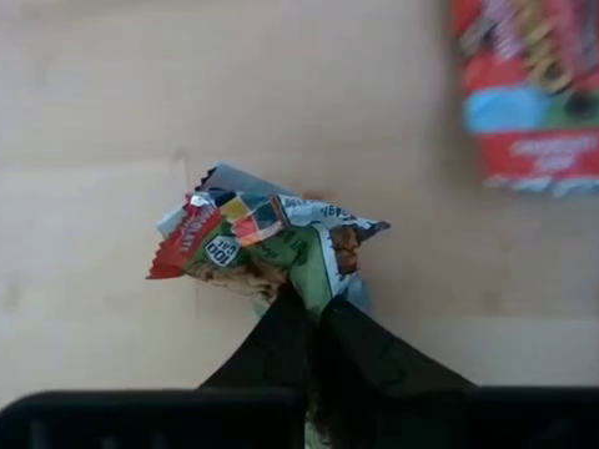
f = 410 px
depth of pixel 68,333 (cm): 13.4
pixel 483,289 camera depth (cm): 11.8
pixel 426,173 camera range (cm): 11.6
distance from camera to pixel 189,373 (cm): 13.2
distance from camera to pixel 232,316 (cm): 12.9
